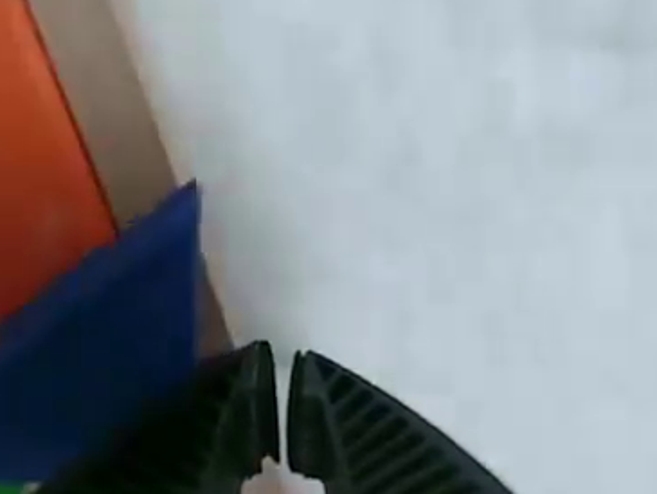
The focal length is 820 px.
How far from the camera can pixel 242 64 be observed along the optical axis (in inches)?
4.39

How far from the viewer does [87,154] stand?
0.113 metres

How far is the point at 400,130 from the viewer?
0.116m

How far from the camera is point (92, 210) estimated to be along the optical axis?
0.117 metres

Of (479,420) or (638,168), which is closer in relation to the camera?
(638,168)

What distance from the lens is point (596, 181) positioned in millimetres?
118

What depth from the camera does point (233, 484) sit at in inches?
4.36

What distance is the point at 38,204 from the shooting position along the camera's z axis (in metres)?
0.116

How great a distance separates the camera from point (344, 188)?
0.396ft

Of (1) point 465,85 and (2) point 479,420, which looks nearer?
(1) point 465,85

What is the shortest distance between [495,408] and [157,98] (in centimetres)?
7.7

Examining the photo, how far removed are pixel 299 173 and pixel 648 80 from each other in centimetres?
4.9

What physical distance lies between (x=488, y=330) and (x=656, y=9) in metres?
0.054

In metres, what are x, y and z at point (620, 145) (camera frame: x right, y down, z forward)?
(0.041, -0.014, 0.115)

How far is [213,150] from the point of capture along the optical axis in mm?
118

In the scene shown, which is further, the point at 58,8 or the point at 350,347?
the point at 350,347

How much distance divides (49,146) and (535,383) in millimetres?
86

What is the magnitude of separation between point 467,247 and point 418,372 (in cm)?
2.5

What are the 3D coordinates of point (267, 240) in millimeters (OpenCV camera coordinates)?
(-9, -1, 126)

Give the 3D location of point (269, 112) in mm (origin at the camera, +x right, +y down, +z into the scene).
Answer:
(-8, -19, 115)
